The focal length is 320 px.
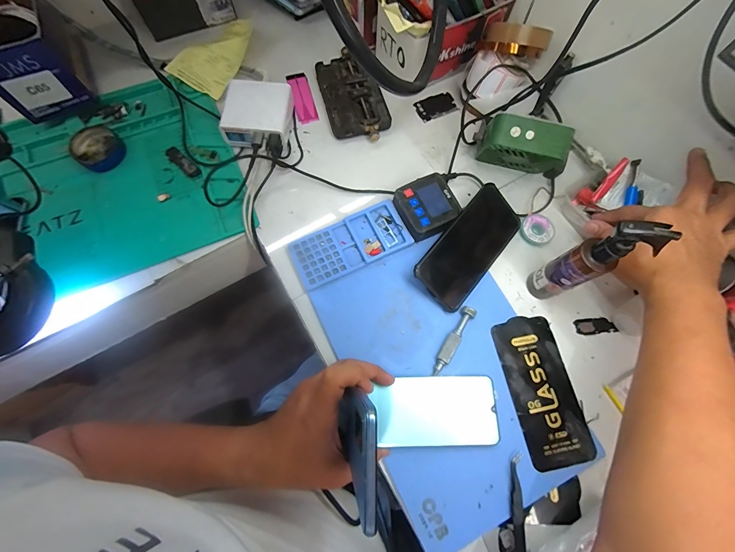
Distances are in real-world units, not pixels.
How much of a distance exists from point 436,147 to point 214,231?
13.45 inches

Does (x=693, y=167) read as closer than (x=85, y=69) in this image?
Yes

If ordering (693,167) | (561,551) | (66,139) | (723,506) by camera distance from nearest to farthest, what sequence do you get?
1. (723,506)
2. (561,551)
3. (693,167)
4. (66,139)

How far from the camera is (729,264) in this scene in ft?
1.263

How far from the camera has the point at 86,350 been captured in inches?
18.36

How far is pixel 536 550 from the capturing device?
322 mm

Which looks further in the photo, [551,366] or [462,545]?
[551,366]

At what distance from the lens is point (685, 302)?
0.279 metres

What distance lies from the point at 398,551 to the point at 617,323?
0.448 metres

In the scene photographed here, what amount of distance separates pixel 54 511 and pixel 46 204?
0.420 m

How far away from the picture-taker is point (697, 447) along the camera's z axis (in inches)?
8.64

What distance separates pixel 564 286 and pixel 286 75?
1.687 ft

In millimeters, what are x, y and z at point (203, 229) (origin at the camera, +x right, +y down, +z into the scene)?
(-218, -61, 429)

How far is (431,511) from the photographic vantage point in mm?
331

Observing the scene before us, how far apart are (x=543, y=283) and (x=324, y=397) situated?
0.286m

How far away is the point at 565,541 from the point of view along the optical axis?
31.7cm

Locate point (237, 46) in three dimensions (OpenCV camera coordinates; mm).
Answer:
(-208, -366, 515)

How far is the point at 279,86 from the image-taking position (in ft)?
1.518

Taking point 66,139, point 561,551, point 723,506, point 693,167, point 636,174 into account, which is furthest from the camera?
point 66,139

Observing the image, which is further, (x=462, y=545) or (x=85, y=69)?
(x=85, y=69)

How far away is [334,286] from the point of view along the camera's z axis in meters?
0.406

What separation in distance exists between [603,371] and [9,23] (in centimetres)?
88.6

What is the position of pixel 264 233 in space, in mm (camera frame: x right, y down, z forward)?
(-139, -57, 435)
